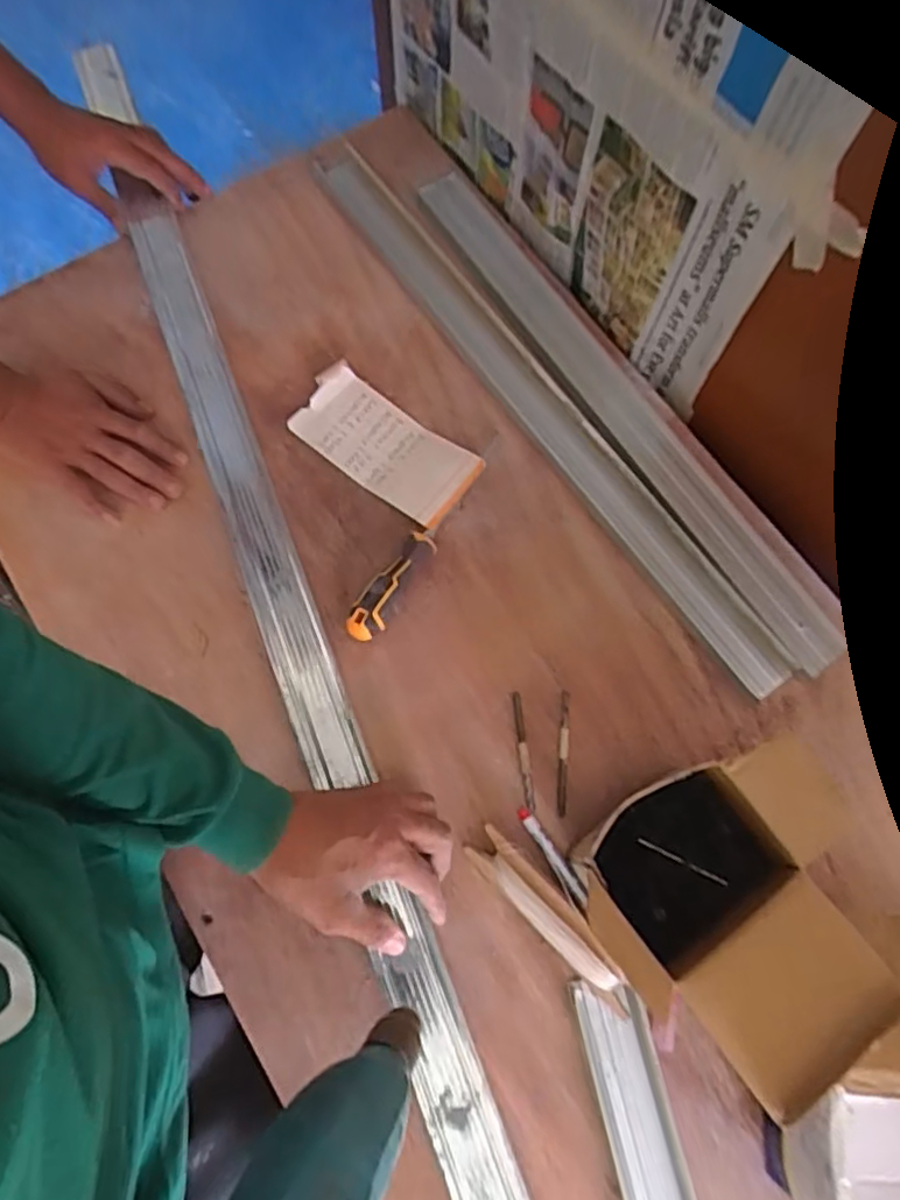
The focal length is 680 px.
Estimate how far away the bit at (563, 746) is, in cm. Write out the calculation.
Endpoints: (565, 691), (562, 818)
Physical span ≈ 10.5 cm
Span in the image = √((565 - 562)² + (818 - 691)²) = 127 px
Distance from the camera = focal length · physical span / span in the image = 680 · 10.5 / 127 = 56.2 cm
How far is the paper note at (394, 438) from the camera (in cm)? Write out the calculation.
Endpoints: (311, 394), (461, 499)
Physical span ≈ 17.0 cm
Span in the image = √((461 - 311)² + (499 - 394)²) = 183 px
Distance from the camera = focal length · physical span / span in the image = 680 · 17.0 / 183 = 63.2 cm
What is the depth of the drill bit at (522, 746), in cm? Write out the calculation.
Endpoints: (514, 691), (531, 814)
Physical span ≈ 10.3 cm
Span in the image = √((531 - 514)² + (814 - 691)²) = 124 px
Distance from the camera = focal length · physical span / span in the image = 680 · 10.3 / 124 = 56.5 cm
